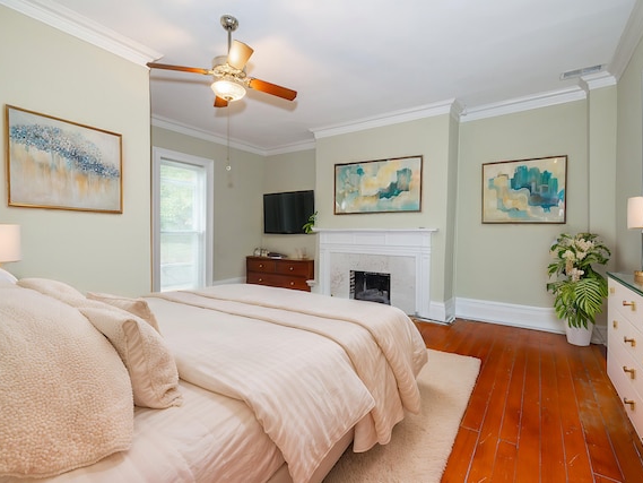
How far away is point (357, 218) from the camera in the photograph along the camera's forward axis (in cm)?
452

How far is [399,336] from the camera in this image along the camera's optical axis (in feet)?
5.52

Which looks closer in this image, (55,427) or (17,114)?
(55,427)

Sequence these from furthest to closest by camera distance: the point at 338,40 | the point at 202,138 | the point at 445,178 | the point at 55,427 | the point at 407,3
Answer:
the point at 202,138, the point at 445,178, the point at 338,40, the point at 407,3, the point at 55,427

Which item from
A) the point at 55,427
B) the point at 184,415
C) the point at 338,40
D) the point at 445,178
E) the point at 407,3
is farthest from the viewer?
the point at 445,178

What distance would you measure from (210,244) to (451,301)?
145 inches

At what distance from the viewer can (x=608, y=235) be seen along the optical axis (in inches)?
122

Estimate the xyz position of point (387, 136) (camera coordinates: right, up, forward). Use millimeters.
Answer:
(888, 1417, 4220)

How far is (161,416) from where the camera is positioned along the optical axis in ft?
2.78

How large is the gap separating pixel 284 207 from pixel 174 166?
5.95ft

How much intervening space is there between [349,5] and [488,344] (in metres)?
3.18

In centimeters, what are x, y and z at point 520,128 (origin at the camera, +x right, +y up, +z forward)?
(236, 134, 366)

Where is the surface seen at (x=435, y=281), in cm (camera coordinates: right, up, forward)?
(141, -49, 384)

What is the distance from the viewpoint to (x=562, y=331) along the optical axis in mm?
3371

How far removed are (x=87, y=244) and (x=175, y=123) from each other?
270cm

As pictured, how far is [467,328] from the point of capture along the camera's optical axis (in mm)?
3595

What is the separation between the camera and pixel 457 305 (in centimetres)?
409

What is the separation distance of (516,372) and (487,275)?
1646mm

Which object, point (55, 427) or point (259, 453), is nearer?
point (55, 427)

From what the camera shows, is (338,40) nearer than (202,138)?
Yes

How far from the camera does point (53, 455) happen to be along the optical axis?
63cm

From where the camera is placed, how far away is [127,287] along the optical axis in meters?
2.79

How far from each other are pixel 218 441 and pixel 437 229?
3.47m
